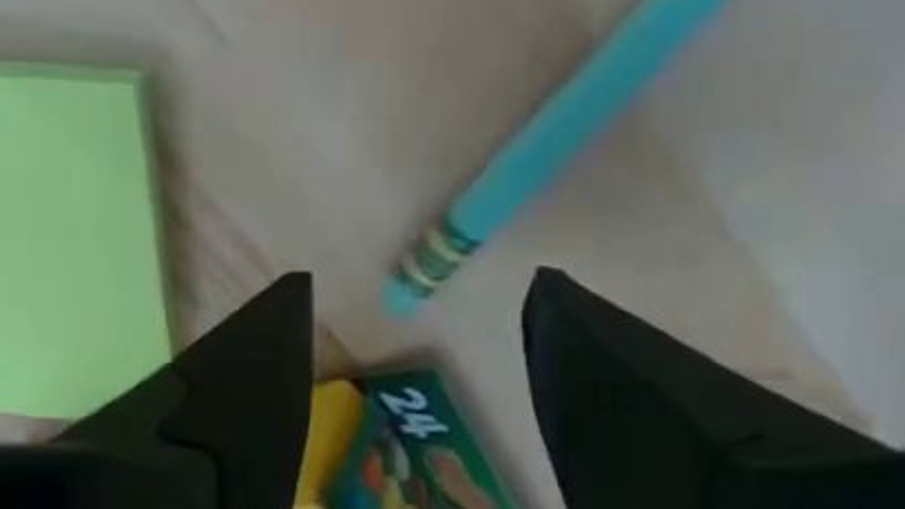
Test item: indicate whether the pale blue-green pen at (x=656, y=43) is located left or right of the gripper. I'm going with right.
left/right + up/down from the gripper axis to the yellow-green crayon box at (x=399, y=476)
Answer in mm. It's 2 mm to the left and 42 mm down.
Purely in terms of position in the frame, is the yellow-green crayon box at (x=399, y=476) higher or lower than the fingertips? In the frame, the yellow-green crayon box at (x=399, y=476) appears lower than the fingertips.
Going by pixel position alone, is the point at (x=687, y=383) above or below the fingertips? In the 2D image, the point at (x=687, y=383) is below the fingertips.
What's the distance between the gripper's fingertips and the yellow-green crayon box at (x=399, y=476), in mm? It's 42 mm.
